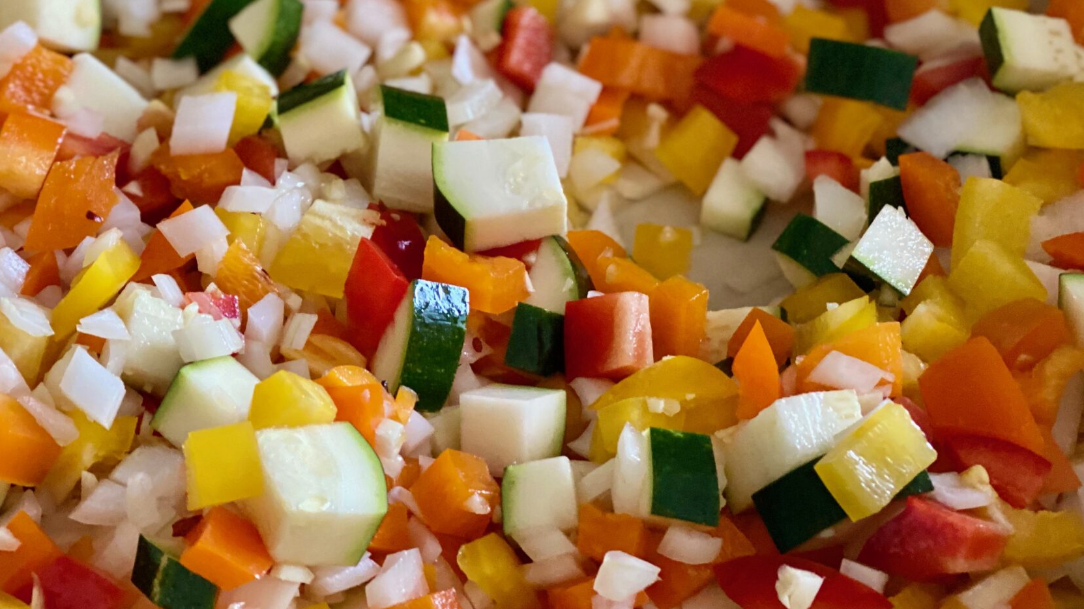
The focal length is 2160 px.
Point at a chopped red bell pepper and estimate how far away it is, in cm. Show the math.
Pixel: (827, 605)
Opposite edges: (714, 573), (888, 608)
Size in the image = √((888 − 714)² + (608 − 573)²) = 177 px
Physical size ≈ 3.0 cm
Depth = focal length × physical size / size in the image = 2160 × 3.0 / 177 = 36.6 cm
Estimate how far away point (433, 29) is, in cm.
45.7
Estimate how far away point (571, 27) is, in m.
0.466
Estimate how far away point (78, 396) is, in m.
0.371
